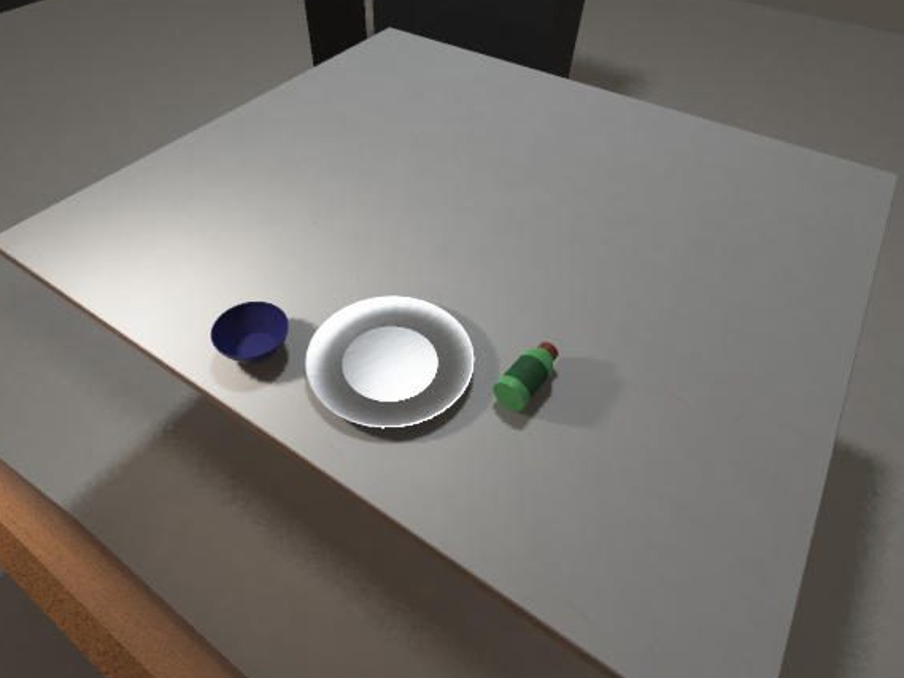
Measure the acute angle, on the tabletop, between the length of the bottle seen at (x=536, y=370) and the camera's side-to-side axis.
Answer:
about 53°
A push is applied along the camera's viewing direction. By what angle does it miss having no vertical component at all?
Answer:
about 49°
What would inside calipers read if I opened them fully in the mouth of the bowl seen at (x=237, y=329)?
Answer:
about 104 millimetres
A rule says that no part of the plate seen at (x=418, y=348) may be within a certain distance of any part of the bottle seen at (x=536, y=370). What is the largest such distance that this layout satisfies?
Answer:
about 34 millimetres
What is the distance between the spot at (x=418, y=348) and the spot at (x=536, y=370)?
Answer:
about 177 millimetres
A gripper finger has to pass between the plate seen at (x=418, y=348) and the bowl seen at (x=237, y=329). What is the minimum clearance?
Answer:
about 33 millimetres
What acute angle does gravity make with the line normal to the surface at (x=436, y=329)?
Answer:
about 18°
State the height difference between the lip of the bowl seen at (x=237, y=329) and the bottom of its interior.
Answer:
about 41 millimetres
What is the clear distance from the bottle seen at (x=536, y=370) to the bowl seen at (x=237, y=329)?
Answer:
about 297 millimetres
